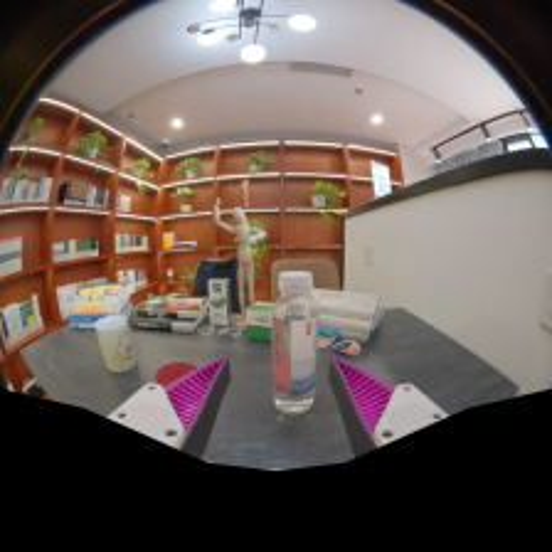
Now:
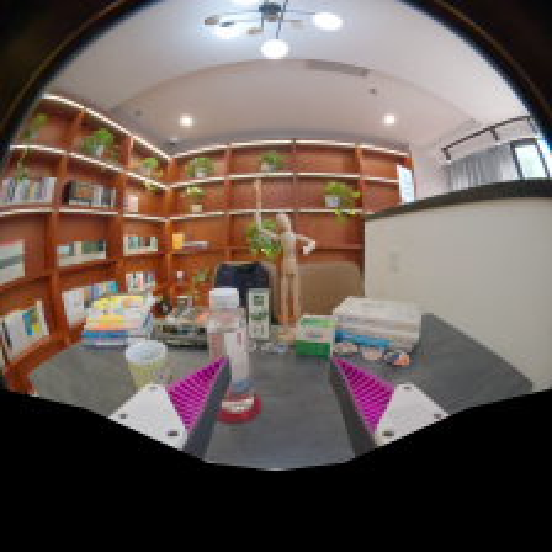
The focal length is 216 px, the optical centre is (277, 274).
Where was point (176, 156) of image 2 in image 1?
[167, 157]
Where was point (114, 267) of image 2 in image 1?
[106, 264]
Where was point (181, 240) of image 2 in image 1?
[171, 239]
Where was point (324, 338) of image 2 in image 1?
[269, 323]
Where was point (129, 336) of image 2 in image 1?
hidden
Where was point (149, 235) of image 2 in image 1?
[140, 234]
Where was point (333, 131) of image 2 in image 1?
[321, 132]
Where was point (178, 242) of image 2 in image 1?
[168, 242]
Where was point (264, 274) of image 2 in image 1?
hidden
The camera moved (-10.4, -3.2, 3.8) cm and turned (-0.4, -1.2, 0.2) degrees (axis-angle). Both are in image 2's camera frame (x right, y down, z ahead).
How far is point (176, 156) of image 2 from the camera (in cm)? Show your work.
Same point in image 1: (167, 157)
Lens distortion: too large to triangulate
Depth by eye ~ 228.3 cm
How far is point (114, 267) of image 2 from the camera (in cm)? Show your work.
Same point in image 1: (106, 264)
Lens distortion: too large to triangulate
Depth by eye ~ 158.4 cm
